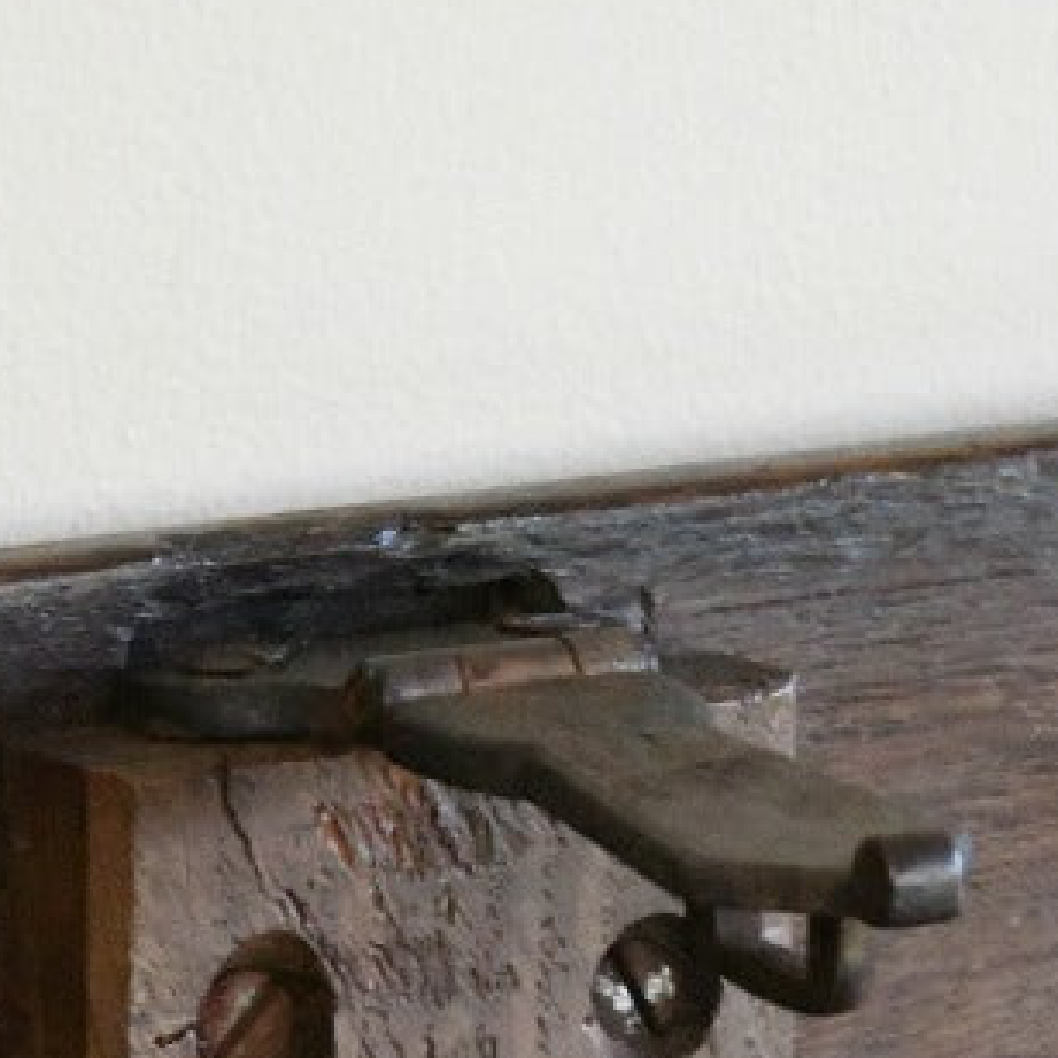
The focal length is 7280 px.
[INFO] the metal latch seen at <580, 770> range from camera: 67.2 centimeters.
